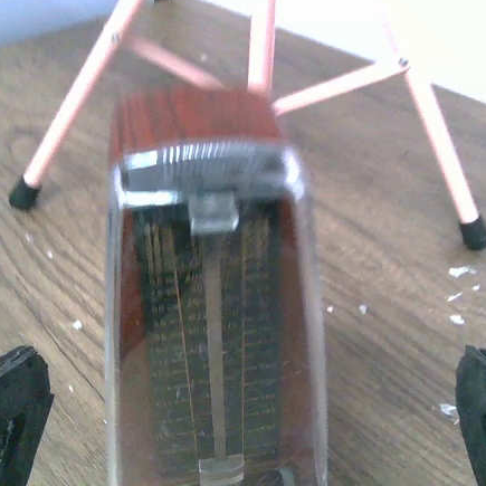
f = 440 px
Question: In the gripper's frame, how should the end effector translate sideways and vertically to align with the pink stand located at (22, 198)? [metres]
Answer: left: 0.180 m and down: 0.059 m

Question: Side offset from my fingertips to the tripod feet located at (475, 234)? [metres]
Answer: right: 0.170 m

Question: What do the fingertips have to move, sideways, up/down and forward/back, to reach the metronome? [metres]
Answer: left: 0.009 m, down: 0.019 m and forward: 0.012 m

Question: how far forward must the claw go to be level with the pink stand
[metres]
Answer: 0.241 m

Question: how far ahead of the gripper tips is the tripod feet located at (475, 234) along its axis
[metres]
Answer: 0.224 m

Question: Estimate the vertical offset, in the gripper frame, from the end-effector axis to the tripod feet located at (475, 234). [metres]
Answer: down: 0.079 m

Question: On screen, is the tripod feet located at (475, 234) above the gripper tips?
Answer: yes

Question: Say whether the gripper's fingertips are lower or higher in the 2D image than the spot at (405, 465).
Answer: higher

